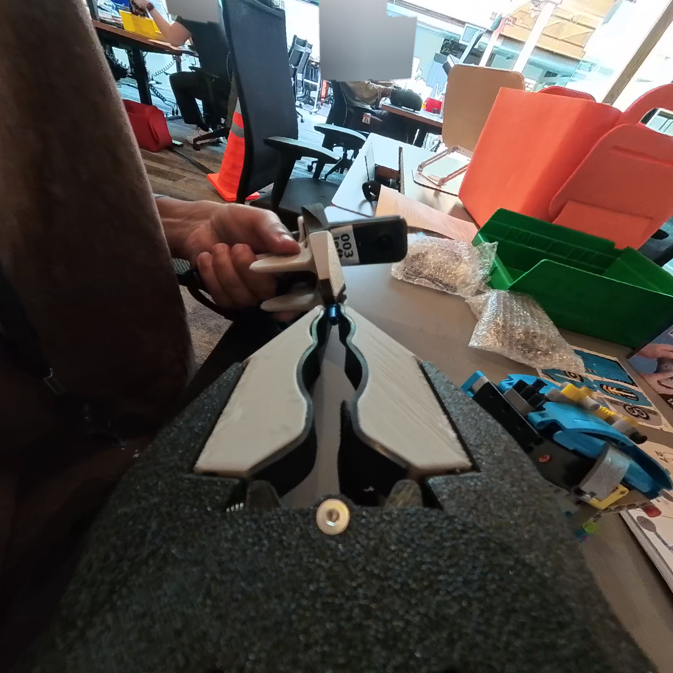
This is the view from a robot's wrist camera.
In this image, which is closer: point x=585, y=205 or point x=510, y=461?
point x=510, y=461

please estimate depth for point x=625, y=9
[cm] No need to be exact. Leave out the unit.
361

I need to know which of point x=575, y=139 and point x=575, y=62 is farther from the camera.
point x=575, y=62

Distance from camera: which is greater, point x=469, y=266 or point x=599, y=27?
point x=599, y=27

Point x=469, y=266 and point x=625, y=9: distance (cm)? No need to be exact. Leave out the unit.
620

